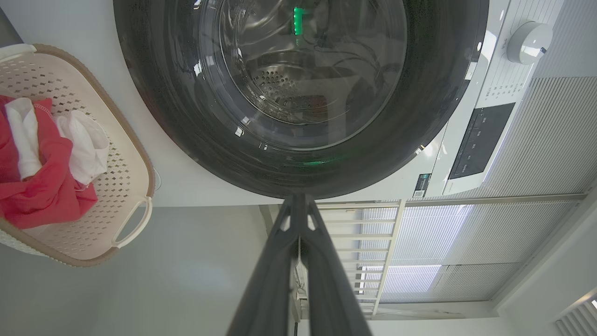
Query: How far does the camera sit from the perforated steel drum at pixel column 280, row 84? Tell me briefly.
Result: Estimated at 16.1 inches.
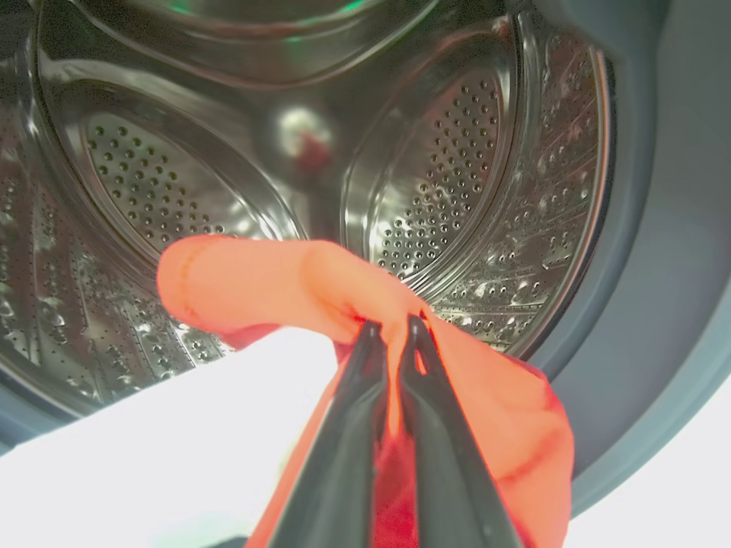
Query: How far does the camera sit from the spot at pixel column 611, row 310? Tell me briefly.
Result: Estimated at 7.1 inches.
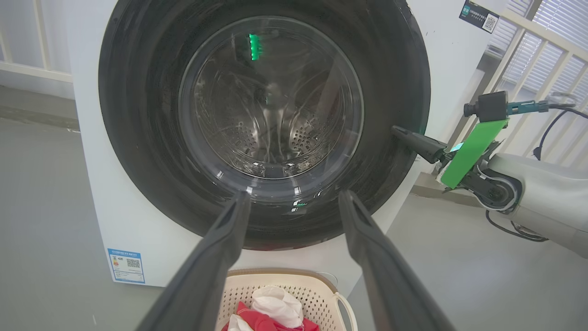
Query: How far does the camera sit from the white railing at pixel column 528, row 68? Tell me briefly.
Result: Estimated at 45.9 inches.
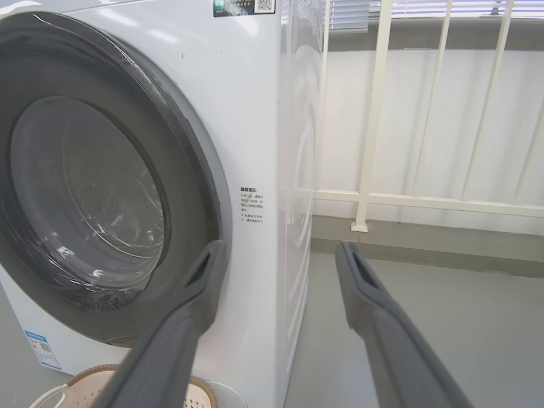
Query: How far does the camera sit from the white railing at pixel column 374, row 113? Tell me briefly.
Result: Estimated at 43.8 inches.
